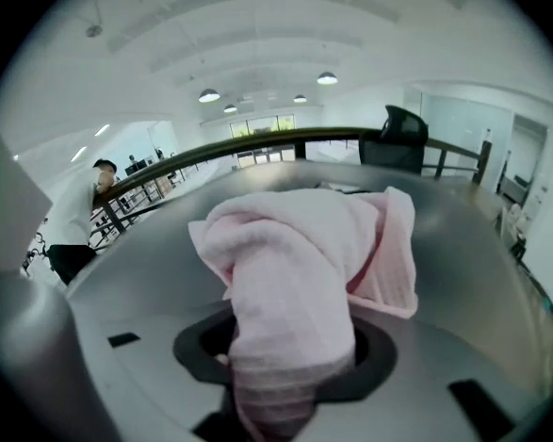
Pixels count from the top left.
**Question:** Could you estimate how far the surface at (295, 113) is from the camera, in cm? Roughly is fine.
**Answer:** 467 cm.

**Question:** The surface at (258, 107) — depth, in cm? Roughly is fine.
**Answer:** 437 cm.

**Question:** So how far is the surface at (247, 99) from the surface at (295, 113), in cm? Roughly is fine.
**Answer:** 184 cm.

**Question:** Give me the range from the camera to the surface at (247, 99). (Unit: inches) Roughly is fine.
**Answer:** 157 in.

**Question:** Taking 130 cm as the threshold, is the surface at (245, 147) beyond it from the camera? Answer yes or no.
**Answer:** No.

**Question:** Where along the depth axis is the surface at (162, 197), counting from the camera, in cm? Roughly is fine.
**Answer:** 289 cm.

